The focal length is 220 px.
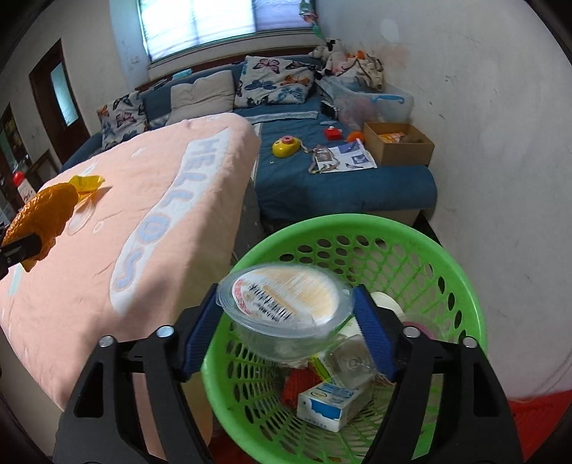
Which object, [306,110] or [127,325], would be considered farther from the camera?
[306,110]

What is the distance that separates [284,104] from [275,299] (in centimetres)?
162.6

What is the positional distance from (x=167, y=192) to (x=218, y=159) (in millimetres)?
106

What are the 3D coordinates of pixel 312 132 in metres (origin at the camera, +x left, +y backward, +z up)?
(-0.121, -1.028, 0.493)

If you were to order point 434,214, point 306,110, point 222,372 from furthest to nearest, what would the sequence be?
point 306,110
point 434,214
point 222,372

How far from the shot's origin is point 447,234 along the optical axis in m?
0.743

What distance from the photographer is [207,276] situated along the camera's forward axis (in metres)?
0.237

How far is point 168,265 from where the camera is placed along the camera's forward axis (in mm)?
214

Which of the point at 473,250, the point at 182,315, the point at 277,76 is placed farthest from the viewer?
the point at 277,76

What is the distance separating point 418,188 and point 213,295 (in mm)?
861

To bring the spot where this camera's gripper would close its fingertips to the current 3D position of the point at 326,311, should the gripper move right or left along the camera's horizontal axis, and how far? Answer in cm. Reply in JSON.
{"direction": "right", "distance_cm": 1.8}

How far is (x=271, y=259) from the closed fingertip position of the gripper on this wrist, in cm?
9.7

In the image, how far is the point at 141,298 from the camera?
18.6 centimetres

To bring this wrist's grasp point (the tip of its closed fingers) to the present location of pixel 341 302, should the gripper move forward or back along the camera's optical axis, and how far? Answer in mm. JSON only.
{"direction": "back", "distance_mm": 23}

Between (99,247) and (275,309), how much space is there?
1.010ft

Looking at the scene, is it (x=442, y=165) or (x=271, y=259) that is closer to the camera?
(x=271, y=259)

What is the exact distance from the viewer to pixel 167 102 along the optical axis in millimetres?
1527

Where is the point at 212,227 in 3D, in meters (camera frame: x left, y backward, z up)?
(0.097, -0.271, 0.004)

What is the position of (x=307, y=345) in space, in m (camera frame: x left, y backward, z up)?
(-0.009, -0.094, -0.054)

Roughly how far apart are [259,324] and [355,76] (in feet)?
4.565

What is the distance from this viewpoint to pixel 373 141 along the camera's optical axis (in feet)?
2.632

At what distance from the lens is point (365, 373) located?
0.181m

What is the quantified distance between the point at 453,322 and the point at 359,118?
961 millimetres

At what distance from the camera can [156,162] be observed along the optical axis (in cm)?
38.1

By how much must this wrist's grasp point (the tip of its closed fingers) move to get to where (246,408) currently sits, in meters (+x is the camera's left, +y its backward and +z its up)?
(0.037, -0.014, -0.119)

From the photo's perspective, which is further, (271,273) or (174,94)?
(174,94)

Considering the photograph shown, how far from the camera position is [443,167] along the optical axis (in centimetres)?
70.4
